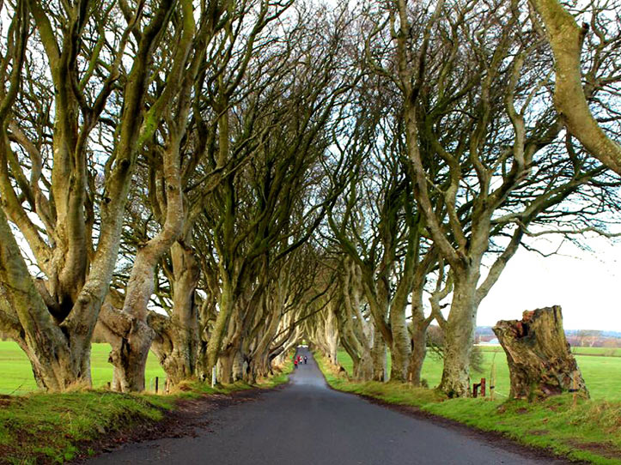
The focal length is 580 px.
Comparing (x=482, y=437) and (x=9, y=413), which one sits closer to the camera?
(x=9, y=413)

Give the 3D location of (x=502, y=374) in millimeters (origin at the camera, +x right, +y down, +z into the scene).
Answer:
(17741, 13188, 55435)

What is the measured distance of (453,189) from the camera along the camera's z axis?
15.4 metres

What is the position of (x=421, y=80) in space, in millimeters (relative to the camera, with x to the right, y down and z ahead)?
(2717, -3769, 14620)

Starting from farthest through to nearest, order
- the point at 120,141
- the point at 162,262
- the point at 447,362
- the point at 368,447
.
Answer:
the point at 162,262 > the point at 447,362 > the point at 120,141 > the point at 368,447

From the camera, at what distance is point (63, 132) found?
30.2ft

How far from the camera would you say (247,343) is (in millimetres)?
26699

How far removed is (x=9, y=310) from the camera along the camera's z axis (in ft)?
29.1

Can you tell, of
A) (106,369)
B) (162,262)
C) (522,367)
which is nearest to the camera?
(522,367)

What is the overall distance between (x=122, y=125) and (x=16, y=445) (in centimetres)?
514

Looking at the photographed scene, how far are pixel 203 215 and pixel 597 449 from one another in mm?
15960

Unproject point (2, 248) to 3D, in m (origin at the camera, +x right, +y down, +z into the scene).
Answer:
(-4.27, 0.22, 7.75)

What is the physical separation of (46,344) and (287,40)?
969cm

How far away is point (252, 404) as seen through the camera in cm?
1525

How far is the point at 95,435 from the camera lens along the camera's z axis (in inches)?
268

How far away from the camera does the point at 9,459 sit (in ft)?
16.4

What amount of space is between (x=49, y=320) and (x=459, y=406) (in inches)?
352

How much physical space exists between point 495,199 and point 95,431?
36.6 feet

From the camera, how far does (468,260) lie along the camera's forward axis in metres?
14.7

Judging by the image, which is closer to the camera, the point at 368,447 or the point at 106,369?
the point at 368,447

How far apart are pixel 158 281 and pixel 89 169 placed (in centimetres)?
922

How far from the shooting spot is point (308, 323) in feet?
188

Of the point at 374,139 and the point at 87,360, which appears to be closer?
the point at 87,360
